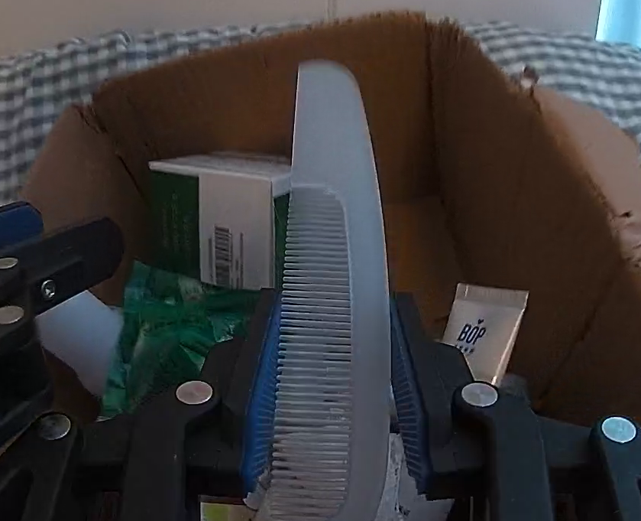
Behind the surface at (166, 207), at a greater camera distance, sits the surface at (33, 144), by 115 millimeters.
Behind the surface at (36, 434), at a greater camera distance, sits the surface at (577, 206), by 70 millimeters.
Behind the surface at (621, 284), at a greater camera distance, sits the surface at (193, 281), by 89 millimeters.
The estimated depth of the surface at (391, 307) from the camera is 117 millimeters.
